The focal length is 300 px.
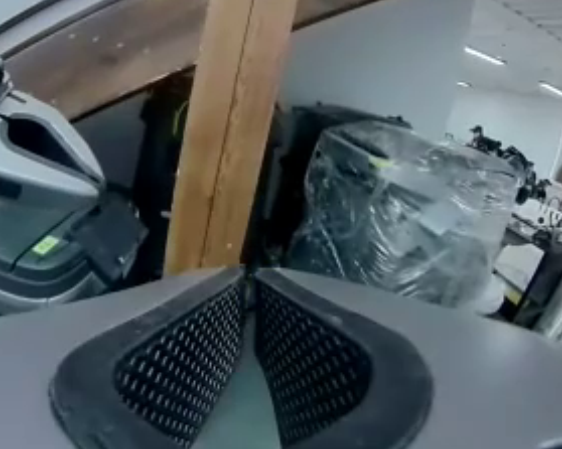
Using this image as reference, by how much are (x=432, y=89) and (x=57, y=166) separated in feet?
8.069

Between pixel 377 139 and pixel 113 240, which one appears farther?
pixel 377 139

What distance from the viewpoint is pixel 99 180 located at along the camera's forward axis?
0.212 meters

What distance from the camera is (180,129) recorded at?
0.991 m

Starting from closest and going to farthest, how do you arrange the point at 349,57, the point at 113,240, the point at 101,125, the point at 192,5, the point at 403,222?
the point at 192,5 < the point at 113,240 < the point at 403,222 < the point at 101,125 < the point at 349,57

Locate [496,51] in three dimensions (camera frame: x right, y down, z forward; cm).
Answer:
(329.5, -227.1, 351.6)

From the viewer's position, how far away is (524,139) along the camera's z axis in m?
4.627

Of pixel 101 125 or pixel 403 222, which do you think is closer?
pixel 403 222

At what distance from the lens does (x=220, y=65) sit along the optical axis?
1.462ft

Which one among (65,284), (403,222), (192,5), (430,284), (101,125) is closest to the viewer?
(192,5)

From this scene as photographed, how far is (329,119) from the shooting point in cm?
159.2

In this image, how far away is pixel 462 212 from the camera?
2.792 feet

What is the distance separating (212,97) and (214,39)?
10.1 centimetres

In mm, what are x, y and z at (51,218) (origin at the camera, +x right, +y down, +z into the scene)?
(-588, 22, 682)

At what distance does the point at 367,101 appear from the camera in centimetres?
193.1

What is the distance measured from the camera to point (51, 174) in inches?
7.06

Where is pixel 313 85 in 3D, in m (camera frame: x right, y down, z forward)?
(0.220, -0.863, 1.781)

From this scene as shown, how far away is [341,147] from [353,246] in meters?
0.319

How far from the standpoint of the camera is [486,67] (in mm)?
3905

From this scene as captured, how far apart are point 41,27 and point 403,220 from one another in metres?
2.184

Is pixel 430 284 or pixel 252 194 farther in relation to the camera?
pixel 430 284

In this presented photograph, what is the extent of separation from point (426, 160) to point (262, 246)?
4.538 feet

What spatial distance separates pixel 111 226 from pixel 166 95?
539 millimetres
